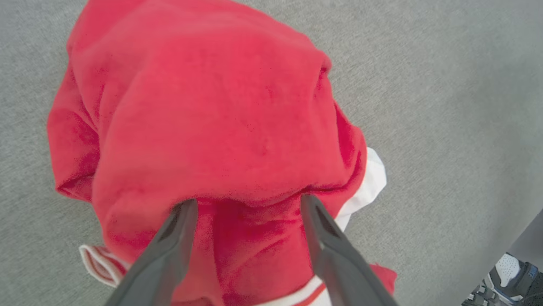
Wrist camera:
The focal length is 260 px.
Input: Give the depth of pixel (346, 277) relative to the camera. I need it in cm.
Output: 7.0 cm.
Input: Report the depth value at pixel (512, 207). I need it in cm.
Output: 29.5 cm.
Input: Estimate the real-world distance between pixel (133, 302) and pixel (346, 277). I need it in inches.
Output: 2.1 in.
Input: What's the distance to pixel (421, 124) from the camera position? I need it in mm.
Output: 253 mm.
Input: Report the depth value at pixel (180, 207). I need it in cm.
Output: 9.4 cm.
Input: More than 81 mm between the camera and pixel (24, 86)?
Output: Yes.
